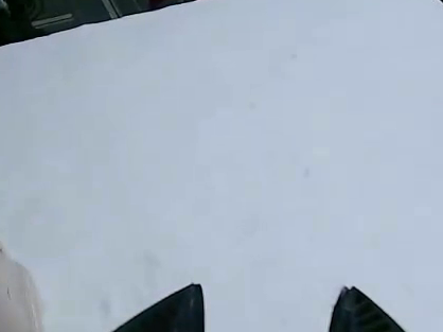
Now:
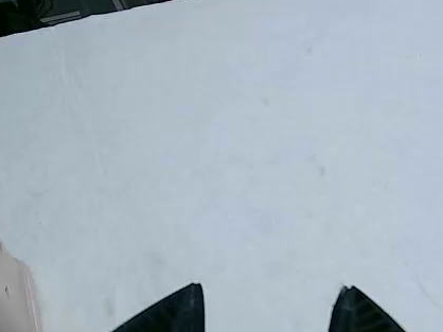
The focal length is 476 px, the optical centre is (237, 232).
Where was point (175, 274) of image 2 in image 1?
[169, 275]
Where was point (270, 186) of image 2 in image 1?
[259, 188]
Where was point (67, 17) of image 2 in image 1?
[59, 20]
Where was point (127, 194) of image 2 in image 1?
[122, 199]
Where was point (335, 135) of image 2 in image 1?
[321, 138]
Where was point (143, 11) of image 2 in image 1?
[135, 19]
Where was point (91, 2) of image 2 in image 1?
[82, 5]
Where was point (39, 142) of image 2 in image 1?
[36, 149]
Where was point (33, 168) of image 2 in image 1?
[30, 174]
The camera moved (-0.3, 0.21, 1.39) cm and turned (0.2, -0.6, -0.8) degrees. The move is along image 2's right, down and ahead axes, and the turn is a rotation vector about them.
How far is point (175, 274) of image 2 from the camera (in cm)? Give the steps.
In image 1: (169, 275)
Lens distortion: small
With the camera's turn undone = (169, 275) rotated by (-0.2, 0.6, 0.8) degrees = (173, 276)
Shift in x = 173 - 175 = -2 px, too small to triangulate
Depth ≈ 30.0 cm
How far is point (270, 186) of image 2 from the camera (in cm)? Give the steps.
In image 1: (259, 188)
Lens distortion: small
With the camera's turn undone = (259, 188) rotated by (-0.2, 0.6, 0.8) degrees = (265, 190)
Shift in x = 265 - 270 = -5 px, too small to triangulate
Depth ≈ 33.8 cm
